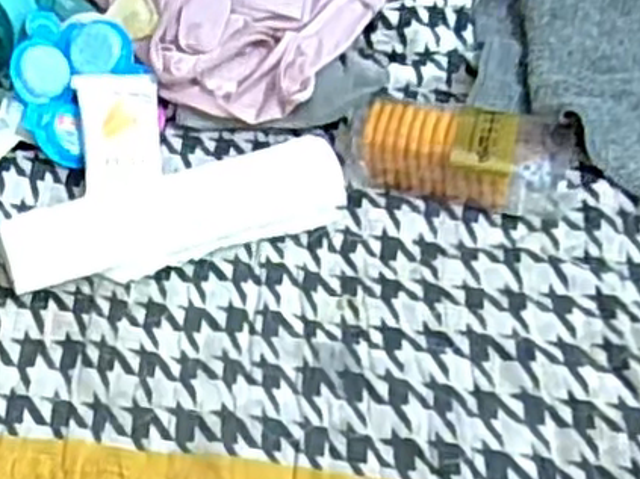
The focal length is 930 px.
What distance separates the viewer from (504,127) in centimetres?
54.6

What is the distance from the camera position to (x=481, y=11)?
25.71 inches

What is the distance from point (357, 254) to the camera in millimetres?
535

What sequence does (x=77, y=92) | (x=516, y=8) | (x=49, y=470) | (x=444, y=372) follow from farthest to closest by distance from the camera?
(x=516, y=8), (x=77, y=92), (x=444, y=372), (x=49, y=470)

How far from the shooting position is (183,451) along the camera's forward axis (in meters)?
0.439

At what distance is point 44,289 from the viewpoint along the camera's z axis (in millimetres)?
484

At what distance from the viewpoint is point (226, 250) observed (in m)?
0.525

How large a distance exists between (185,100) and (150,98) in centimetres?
2.3

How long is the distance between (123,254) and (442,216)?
0.185 meters

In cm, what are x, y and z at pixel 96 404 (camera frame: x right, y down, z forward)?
(-10.9, 8.0, 44.7)

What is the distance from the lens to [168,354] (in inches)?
18.62

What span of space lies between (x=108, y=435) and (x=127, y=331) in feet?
0.199

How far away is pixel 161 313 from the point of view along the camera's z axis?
49.2 cm

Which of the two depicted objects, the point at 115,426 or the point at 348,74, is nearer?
the point at 115,426

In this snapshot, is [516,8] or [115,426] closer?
[115,426]

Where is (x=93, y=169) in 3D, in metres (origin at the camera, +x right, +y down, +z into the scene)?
(-0.132, -0.040, 0.532)

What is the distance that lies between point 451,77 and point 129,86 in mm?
210

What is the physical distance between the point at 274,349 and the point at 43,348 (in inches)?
4.66

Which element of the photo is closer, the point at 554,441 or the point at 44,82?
the point at 554,441

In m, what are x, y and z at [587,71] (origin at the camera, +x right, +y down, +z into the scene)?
(0.161, -0.103, 0.597)

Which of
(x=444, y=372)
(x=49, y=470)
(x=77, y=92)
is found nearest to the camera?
(x=49, y=470)

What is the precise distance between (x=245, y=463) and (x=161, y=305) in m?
0.100

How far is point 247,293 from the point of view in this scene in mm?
507
